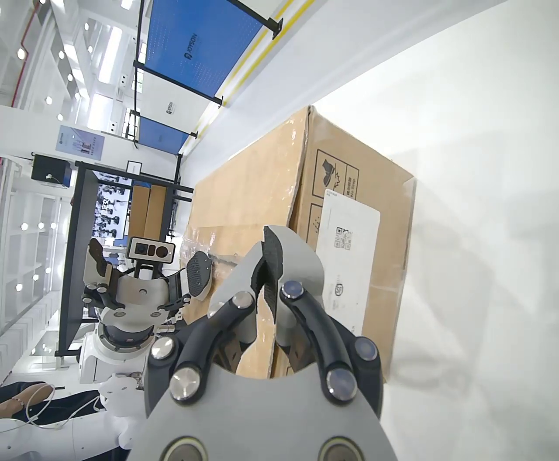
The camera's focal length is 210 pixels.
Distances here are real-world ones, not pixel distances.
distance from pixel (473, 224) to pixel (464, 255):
29 millimetres
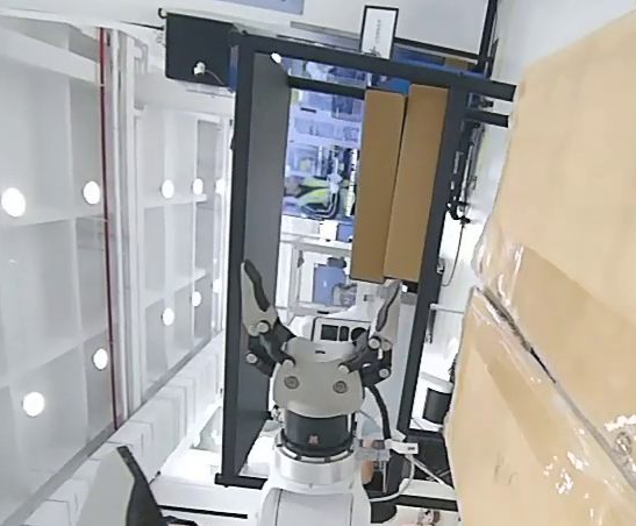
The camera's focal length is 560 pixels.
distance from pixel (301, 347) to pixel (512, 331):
239 millimetres
